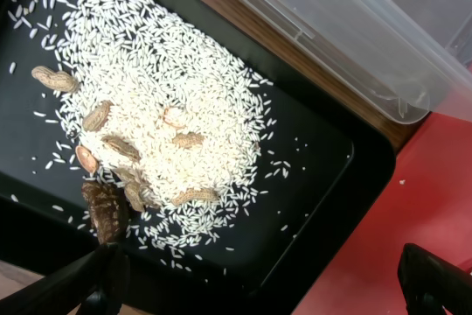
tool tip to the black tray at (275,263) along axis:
4.2 inches
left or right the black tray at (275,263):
Right
